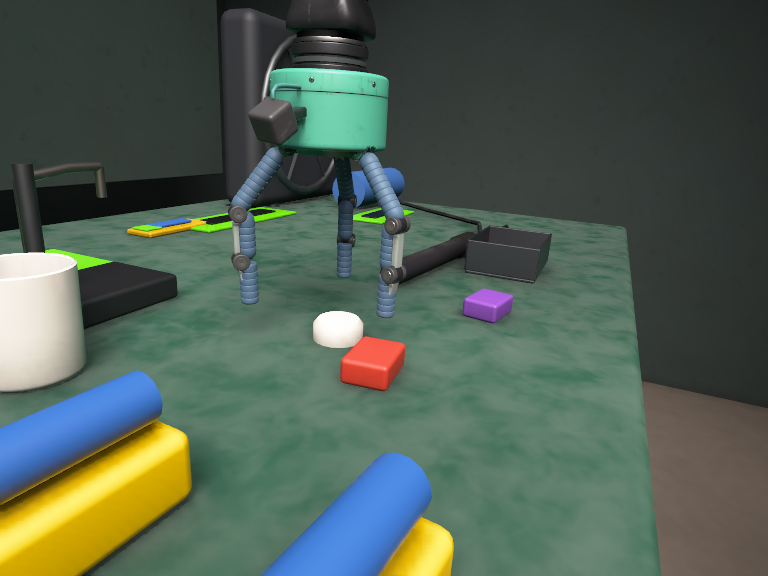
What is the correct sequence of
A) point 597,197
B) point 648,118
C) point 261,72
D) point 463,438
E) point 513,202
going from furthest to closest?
point 513,202, point 597,197, point 648,118, point 261,72, point 463,438

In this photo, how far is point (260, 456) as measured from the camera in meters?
0.31

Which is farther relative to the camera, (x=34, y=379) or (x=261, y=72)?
(x=261, y=72)

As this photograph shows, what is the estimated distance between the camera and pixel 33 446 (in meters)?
0.20

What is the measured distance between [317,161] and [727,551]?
145.9 cm

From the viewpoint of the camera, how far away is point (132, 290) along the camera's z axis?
20.23 inches

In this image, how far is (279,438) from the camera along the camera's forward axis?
329 mm

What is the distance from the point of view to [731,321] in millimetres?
2000

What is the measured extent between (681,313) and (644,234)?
358mm

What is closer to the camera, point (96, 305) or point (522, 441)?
point (522, 441)

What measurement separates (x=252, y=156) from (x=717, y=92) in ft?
5.61

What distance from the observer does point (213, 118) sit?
5.902ft

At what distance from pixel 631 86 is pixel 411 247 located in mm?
1547

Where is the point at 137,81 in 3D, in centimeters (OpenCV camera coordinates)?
(-72.7, -60.9, 149.5)

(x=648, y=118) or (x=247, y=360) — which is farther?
(x=648, y=118)

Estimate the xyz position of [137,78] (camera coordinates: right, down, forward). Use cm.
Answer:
(-72.6, -61.7, 149.4)

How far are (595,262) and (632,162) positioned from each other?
137.6 centimetres

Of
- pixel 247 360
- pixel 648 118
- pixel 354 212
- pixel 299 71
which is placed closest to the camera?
pixel 299 71

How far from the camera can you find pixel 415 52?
2.23 m

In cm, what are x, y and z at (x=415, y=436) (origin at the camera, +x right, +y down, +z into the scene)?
(2.1, 9.9, 34.0)

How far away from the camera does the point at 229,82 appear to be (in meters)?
1.09

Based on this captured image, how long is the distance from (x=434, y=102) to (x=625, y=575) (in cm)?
223.3

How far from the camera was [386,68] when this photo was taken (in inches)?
90.64
